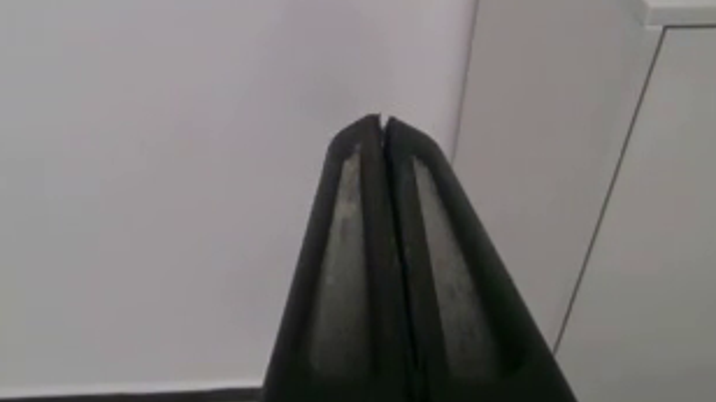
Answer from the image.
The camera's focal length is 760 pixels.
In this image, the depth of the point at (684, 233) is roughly 49 centimetres.
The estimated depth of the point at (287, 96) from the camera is 77 centimetres.
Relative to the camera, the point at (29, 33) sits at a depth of 69 centimetres.
